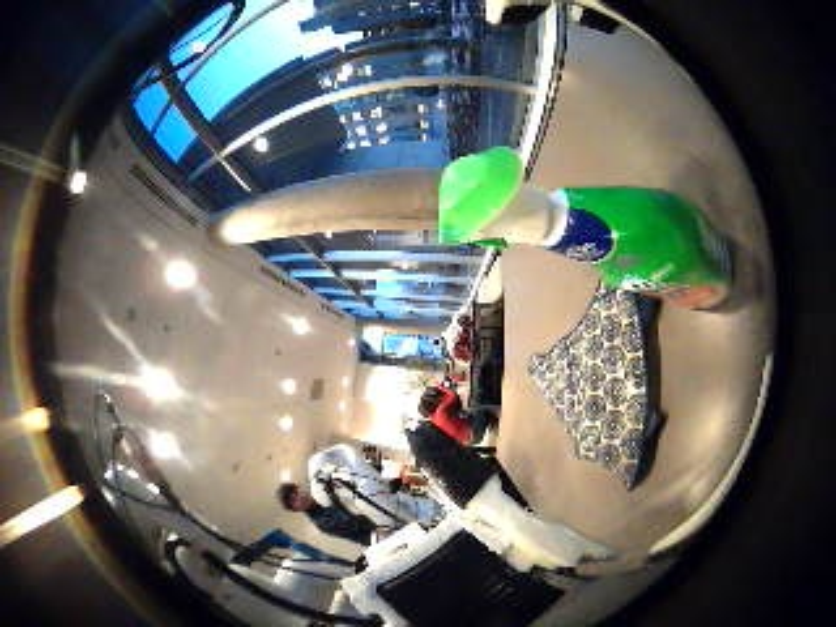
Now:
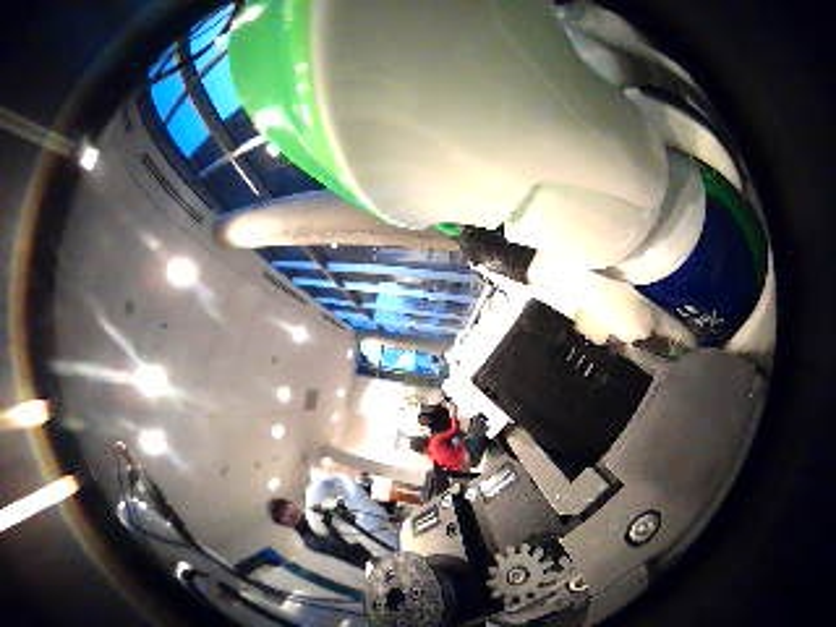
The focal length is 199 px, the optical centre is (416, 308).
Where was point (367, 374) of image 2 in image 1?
[370, 361]
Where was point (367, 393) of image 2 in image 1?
[370, 379]
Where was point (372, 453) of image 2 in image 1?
[379, 438]
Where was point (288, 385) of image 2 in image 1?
[293, 377]
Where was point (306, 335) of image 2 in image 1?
[308, 327]
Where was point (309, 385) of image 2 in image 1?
[314, 375]
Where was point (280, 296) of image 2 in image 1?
[280, 290]
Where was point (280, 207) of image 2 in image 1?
[273, 200]
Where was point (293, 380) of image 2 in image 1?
[298, 371]
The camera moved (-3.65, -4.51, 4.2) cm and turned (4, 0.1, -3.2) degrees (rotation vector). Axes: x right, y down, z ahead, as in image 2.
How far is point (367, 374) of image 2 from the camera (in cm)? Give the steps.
Same point in image 1: (370, 361)
Lens distortion: small
Corrected for the turn = (370, 361) rotated by (-4, -0.1, 3.2) degrees = (365, 373)
Disparity in x = 365 − 367 = -2 px, too small to triangulate
Depth by eye ≈ 656.7 cm
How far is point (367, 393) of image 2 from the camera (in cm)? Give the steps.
Same point in image 1: (370, 379)
Lens distortion: small
Corrected for the turn = (370, 379) rotated by (-4, -0.1, 3.2) degrees = (364, 392)
Disparity in x = 364 − 367 = -3 px, too small to triangulate
Depth by eye ≈ 626.5 cm
